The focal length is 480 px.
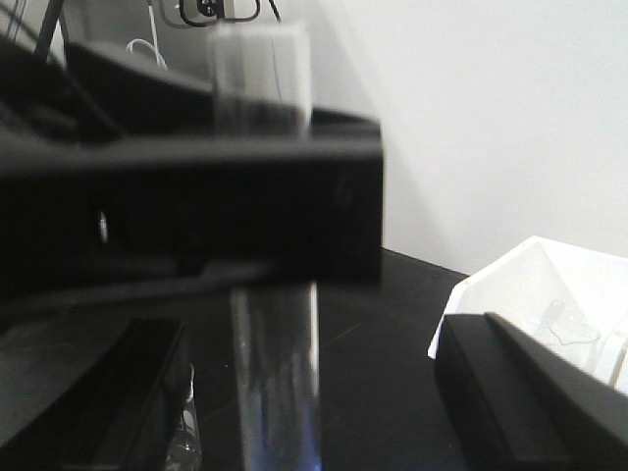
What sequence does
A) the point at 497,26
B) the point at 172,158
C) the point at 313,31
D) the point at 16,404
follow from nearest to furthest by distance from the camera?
1. the point at 172,158
2. the point at 16,404
3. the point at 497,26
4. the point at 313,31

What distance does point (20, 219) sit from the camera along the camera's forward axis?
0.233 ft

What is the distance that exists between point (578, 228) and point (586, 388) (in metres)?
0.64

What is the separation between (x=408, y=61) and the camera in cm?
77.9

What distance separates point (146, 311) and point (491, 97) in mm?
588

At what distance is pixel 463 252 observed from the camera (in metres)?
0.78

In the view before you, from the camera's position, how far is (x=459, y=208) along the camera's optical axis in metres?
0.77

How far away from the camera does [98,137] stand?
0.413 feet

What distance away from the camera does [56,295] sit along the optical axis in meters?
0.08

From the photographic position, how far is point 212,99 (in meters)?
0.11

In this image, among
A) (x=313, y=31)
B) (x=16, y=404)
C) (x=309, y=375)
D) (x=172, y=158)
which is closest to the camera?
(x=172, y=158)

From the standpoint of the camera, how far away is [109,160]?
2.76 inches

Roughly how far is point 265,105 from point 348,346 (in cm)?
60.1

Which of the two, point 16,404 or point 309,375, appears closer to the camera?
point 309,375

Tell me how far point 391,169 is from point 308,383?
0.76 m

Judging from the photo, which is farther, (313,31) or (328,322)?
(313,31)

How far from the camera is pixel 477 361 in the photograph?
92 millimetres

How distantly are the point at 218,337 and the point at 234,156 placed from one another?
648 millimetres

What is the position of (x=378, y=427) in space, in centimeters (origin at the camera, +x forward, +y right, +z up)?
(51.1, 6.7, -21.5)

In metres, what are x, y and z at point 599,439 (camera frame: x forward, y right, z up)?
(0.066, 0.038, -0.029)

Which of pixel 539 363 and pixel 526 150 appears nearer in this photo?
pixel 539 363

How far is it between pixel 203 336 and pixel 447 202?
0.42 metres

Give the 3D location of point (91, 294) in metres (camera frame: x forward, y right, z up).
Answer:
(0.079, -0.035, -0.012)
